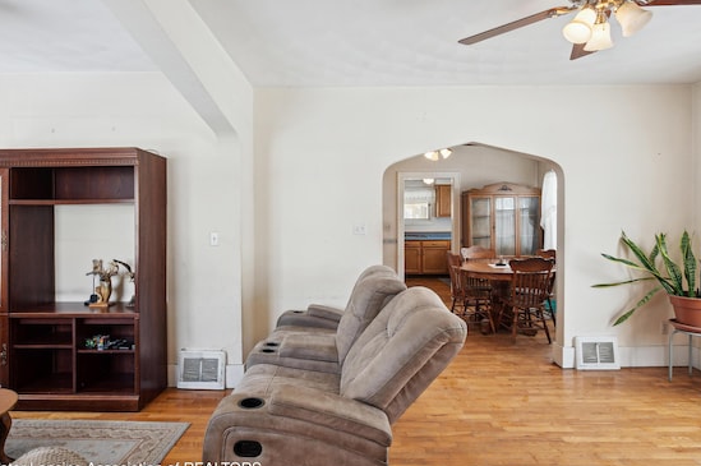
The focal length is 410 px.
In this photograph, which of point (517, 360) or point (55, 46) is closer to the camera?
point (55, 46)

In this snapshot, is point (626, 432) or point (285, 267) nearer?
point (626, 432)

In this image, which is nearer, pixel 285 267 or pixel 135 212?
pixel 135 212

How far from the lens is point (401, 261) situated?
668cm

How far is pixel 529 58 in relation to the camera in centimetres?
313

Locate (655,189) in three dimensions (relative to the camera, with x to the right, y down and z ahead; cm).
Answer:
(281, -40, 383)

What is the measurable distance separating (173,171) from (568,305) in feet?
12.3

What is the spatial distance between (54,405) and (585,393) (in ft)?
13.0

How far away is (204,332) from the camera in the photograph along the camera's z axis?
349 centimetres

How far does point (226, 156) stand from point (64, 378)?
7.06 feet

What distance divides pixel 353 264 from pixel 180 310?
1.54 metres

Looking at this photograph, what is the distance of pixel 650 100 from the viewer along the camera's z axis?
3.79 metres

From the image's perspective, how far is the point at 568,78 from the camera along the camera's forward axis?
3.61 meters

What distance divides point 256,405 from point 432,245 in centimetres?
770

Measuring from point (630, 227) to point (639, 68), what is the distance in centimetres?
140

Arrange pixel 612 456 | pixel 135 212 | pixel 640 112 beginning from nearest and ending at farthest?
pixel 612 456 < pixel 135 212 < pixel 640 112

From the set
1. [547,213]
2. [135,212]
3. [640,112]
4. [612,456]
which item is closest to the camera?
[612,456]

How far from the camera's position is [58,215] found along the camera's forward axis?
3400 millimetres

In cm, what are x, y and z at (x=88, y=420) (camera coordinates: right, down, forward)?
(-179, 128, 283)

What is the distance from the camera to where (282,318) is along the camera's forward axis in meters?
3.29

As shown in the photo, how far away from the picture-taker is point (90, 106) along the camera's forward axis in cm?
338

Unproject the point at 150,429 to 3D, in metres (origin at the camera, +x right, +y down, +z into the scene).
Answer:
(-1.31, 1.28, 2.71)

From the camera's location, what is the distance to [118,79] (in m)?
3.37
